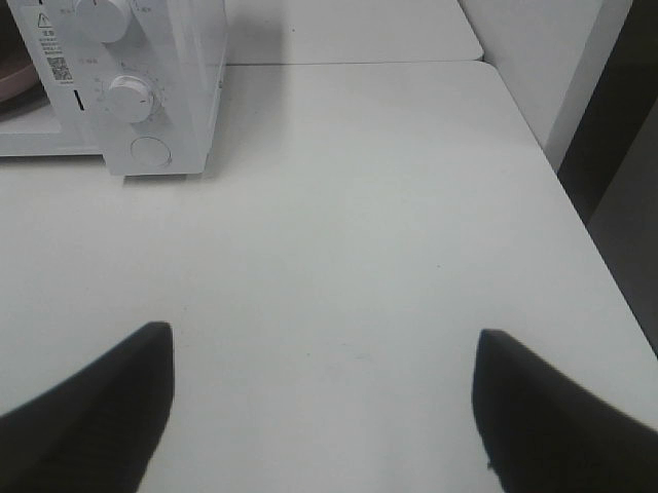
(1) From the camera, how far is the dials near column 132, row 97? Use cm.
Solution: Estimated at 42.5 cm.
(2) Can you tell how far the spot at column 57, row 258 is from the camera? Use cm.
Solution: Roughly 45.5 cm.
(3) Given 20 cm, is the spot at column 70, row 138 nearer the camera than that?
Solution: no
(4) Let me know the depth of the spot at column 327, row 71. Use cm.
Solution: Maybe 67.7 cm.
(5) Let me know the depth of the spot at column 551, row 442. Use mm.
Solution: It's about 89 mm away.
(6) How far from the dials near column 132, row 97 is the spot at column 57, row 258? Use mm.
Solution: It's about 158 mm.
